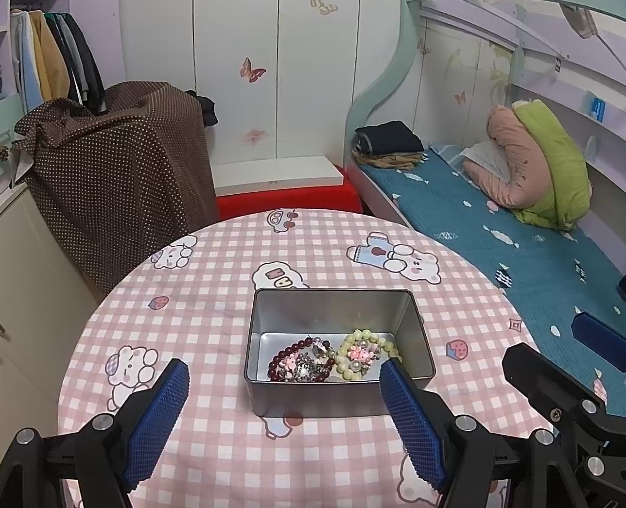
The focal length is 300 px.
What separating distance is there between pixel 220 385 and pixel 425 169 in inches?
59.10

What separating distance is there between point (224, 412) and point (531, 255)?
121.0 cm

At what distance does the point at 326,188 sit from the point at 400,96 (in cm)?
74.5

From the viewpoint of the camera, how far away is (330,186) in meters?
1.39

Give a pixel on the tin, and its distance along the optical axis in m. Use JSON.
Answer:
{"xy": [336, 339], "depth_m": 0.302}

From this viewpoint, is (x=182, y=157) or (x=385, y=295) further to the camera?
(x=182, y=157)

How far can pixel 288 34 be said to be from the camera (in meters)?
1.18

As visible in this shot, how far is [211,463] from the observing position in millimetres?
193

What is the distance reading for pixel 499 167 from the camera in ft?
4.13

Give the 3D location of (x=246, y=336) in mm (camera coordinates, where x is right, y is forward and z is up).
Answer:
(-70, 302, -86)

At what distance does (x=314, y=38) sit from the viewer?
1219 mm

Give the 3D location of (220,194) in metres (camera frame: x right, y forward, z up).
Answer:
(-0.415, 1.312, 0.278)

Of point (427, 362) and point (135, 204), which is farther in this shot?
point (135, 204)

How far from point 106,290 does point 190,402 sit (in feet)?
3.09

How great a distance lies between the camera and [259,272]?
1.256 ft

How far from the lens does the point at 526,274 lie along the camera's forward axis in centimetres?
86.7

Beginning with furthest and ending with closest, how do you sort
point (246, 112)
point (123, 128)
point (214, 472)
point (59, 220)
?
1. point (246, 112)
2. point (59, 220)
3. point (123, 128)
4. point (214, 472)

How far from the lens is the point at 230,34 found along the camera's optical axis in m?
1.11
